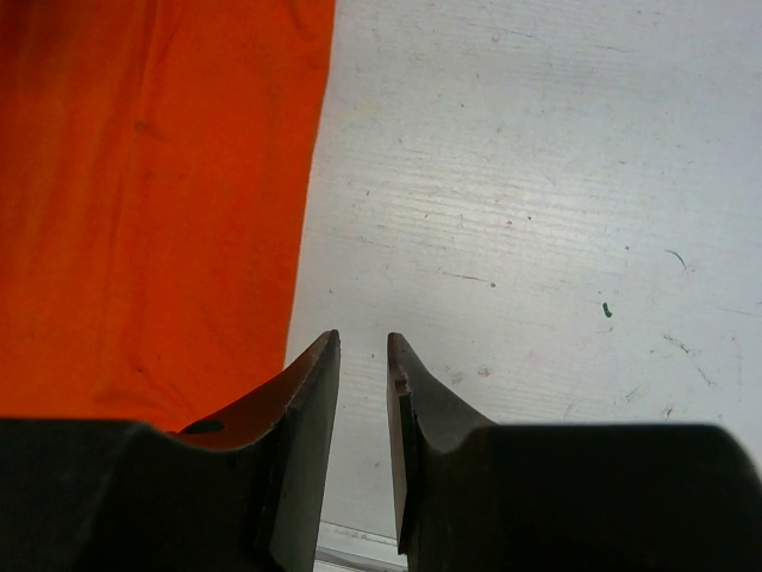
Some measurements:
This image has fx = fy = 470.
| finger-to-orange cloth at column 160, row 119 gap | 8.1 inches |
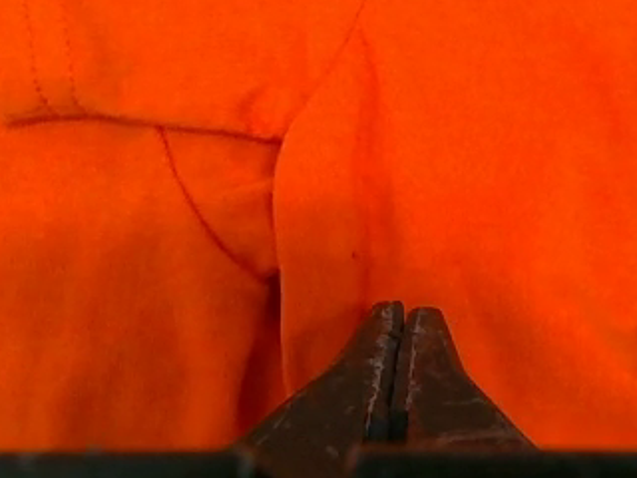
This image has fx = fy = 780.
| finger-to-cloth at column 219, row 50 gap | 2.7 inches |
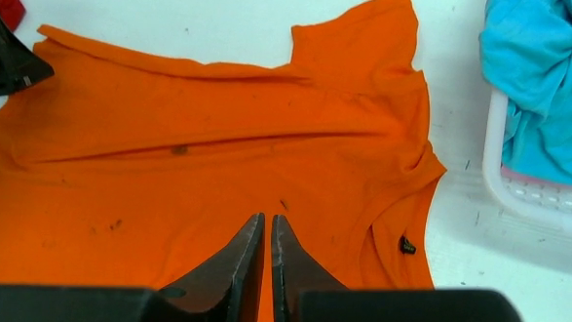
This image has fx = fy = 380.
| finger-to-orange cloth at column 124, row 168 gap | 14.5 inches |
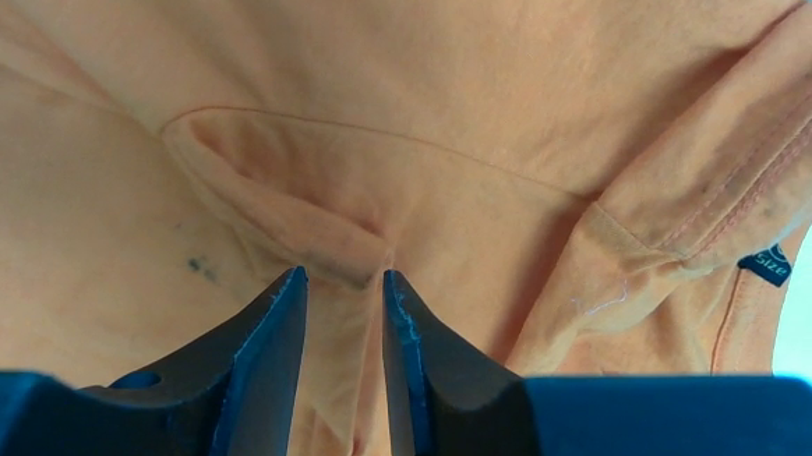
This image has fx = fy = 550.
| finger-to-orange cloth at column 525, row 95 gap | 3.1 inches |
